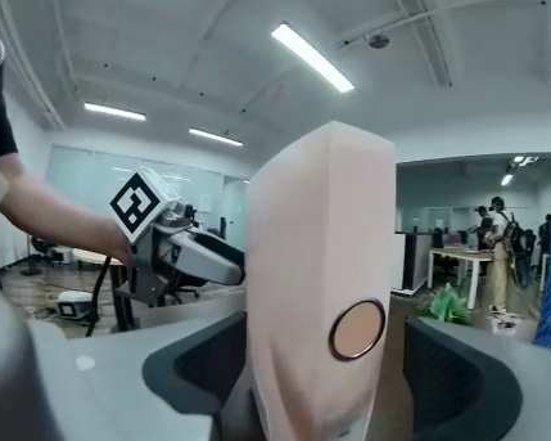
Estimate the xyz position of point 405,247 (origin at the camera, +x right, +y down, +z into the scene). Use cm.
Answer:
(188.6, 40.6, 241.3)

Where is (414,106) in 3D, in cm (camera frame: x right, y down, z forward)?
(210.5, -188.4, 230.8)

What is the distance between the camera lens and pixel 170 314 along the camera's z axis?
54.9 cm

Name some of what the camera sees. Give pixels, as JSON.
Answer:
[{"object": "coppery round disc", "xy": [358, 329]}]

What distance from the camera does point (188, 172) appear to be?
5205mm

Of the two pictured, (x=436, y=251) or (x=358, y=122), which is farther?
(x=358, y=122)

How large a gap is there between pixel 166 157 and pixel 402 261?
19.062 ft

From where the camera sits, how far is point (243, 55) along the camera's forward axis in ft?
8.831

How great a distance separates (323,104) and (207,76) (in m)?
2.390

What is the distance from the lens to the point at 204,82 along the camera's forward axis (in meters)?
3.477

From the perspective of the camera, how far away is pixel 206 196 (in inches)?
214.71

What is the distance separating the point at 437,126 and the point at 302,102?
2.688 metres

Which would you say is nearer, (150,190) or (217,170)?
(150,190)

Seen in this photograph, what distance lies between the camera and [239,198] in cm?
626.6

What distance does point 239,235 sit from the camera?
633.7 cm

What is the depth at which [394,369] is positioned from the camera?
24.4 cm

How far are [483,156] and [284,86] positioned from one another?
353.9cm

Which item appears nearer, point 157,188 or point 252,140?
point 157,188
